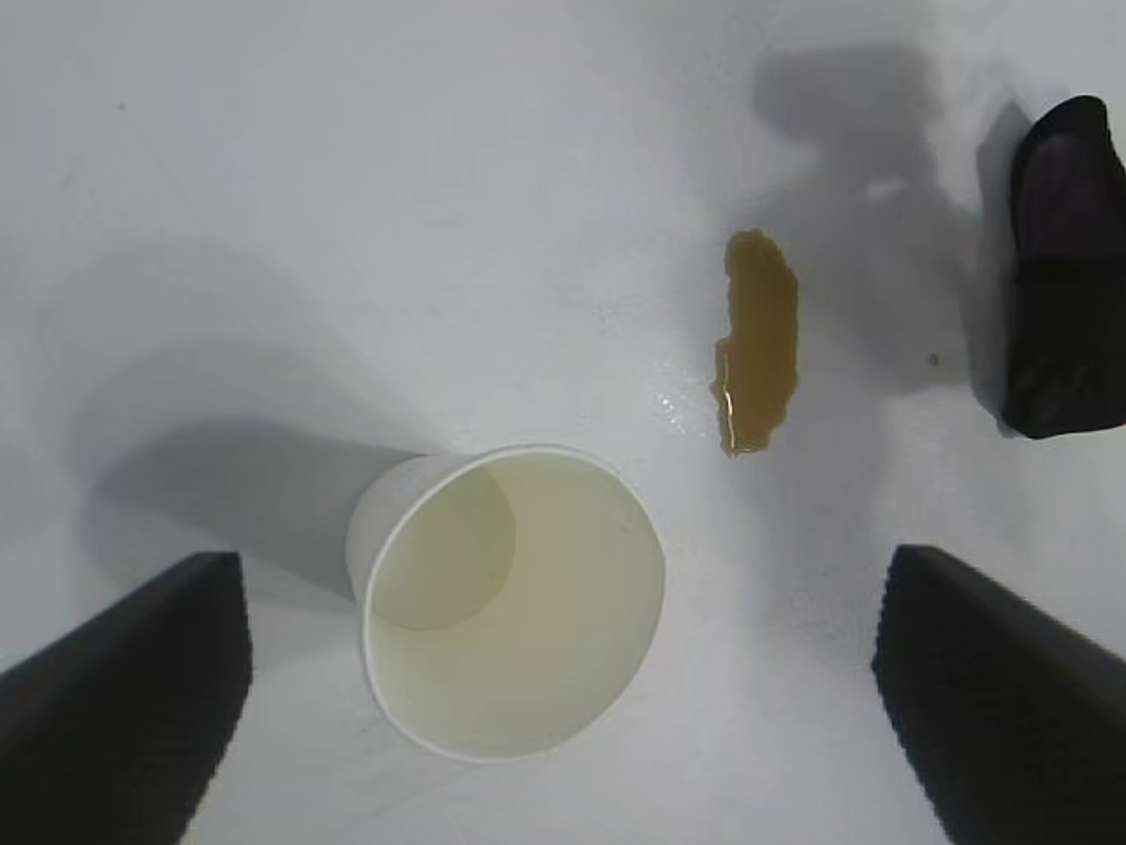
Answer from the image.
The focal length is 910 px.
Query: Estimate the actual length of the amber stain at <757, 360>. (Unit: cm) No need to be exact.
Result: 7cm.
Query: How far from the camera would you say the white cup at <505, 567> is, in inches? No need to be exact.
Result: 11in.
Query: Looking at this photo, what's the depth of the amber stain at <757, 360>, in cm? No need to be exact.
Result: 31cm.
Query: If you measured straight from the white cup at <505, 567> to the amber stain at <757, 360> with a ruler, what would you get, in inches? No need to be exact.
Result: 4in.
